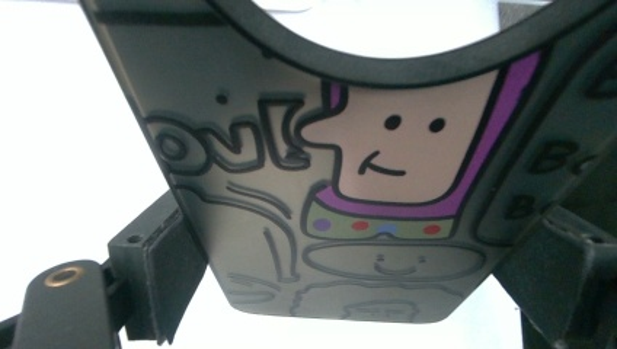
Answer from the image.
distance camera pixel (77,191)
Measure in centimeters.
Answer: 18 centimeters.
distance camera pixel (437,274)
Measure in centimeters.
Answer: 8 centimeters.
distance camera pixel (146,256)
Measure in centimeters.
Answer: 6 centimeters.
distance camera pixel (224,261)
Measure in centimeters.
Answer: 8 centimeters.
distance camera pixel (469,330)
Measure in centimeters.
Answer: 14 centimeters.
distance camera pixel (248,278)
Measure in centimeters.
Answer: 9 centimeters.
